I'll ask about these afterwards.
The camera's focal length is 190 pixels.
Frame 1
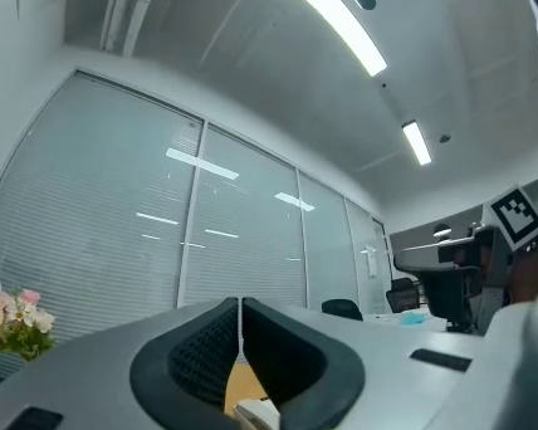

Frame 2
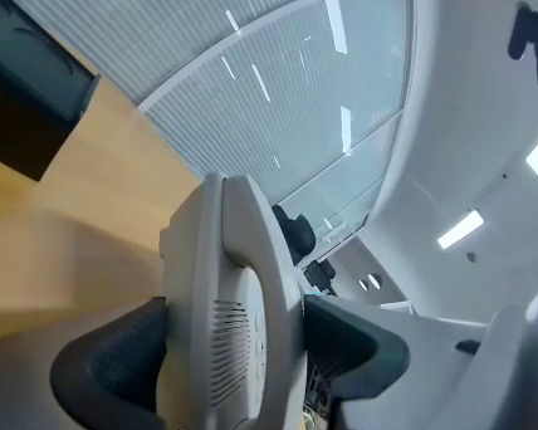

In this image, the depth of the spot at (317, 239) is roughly 2.91m.
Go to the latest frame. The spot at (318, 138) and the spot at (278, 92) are 0.48m apart.
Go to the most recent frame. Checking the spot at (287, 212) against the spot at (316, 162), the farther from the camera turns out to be the spot at (287, 212).
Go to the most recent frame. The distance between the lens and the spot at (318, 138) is 1.16m.
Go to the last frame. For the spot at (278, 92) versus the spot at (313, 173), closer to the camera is the spot at (278, 92).
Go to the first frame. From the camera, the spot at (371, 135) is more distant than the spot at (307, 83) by 0.80m.
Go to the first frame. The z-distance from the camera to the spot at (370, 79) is 2.21m.
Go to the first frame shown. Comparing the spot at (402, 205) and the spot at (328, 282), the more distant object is the spot at (402, 205).
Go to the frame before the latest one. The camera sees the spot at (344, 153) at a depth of 3.30m.
